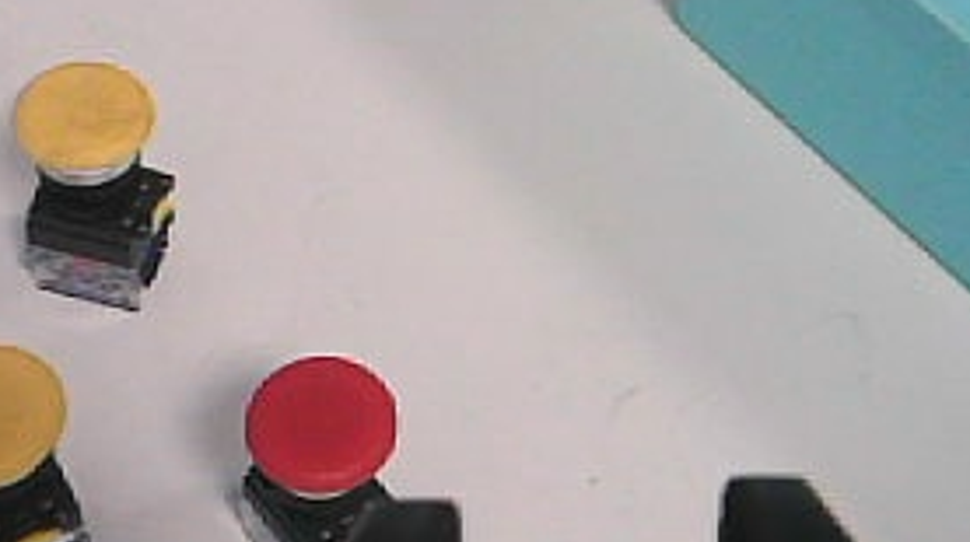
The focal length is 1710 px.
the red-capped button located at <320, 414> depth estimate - 438 mm
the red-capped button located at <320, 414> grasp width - 37 mm
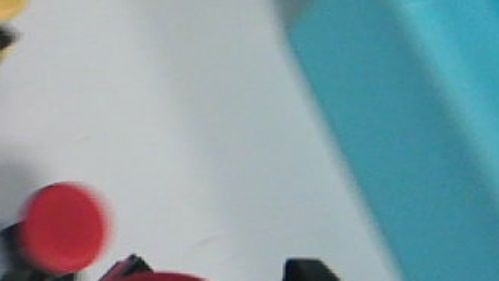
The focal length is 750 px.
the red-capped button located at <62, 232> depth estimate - 315 mm
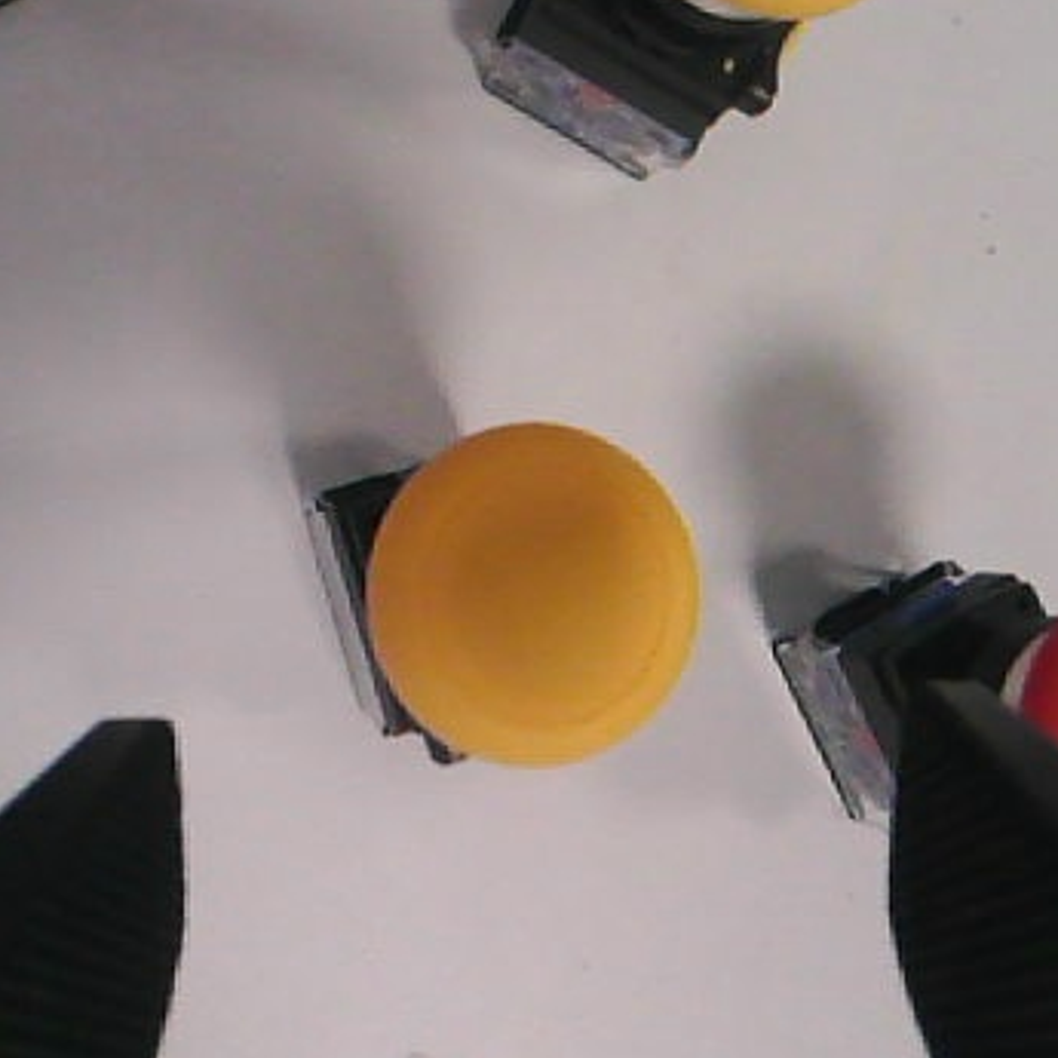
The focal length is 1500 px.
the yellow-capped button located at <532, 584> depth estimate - 181 mm
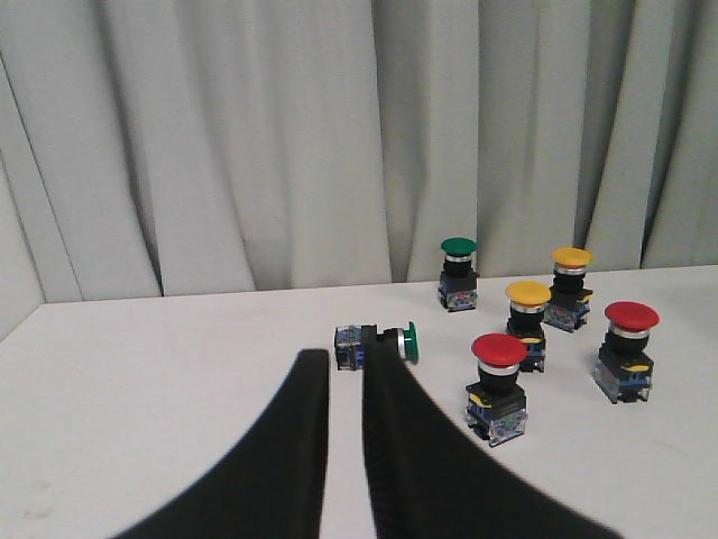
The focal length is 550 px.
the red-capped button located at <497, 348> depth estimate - 401 mm
